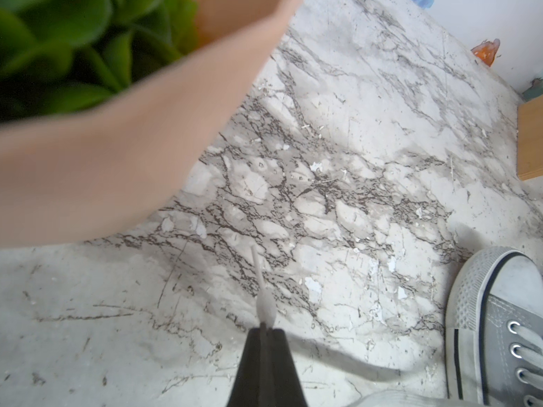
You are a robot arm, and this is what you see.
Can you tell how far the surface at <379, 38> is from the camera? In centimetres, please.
28.3 cm

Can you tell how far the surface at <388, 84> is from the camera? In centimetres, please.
26.7 cm

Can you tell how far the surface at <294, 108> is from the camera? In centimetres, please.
20.2 cm

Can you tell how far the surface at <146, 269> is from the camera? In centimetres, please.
12.8 cm

